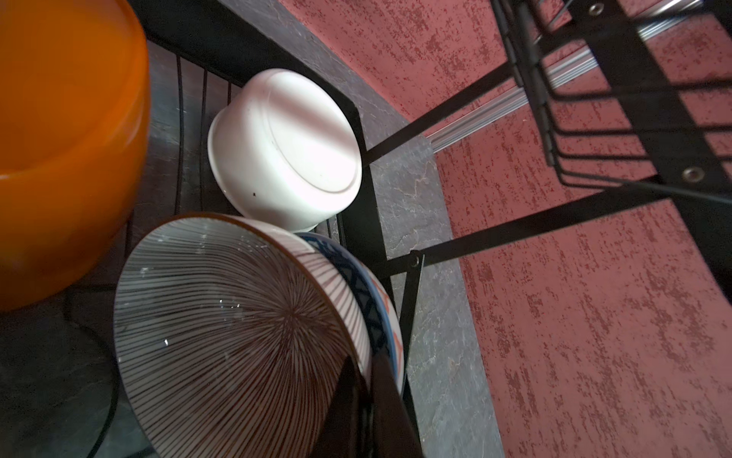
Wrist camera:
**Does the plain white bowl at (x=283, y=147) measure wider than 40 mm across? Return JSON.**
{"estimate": true}

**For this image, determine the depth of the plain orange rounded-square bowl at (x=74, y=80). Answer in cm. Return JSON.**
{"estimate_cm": 6.8}

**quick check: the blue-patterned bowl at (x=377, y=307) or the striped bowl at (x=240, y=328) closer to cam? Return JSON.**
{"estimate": "blue-patterned bowl"}

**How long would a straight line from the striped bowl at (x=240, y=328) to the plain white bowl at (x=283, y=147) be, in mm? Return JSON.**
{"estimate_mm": 97}

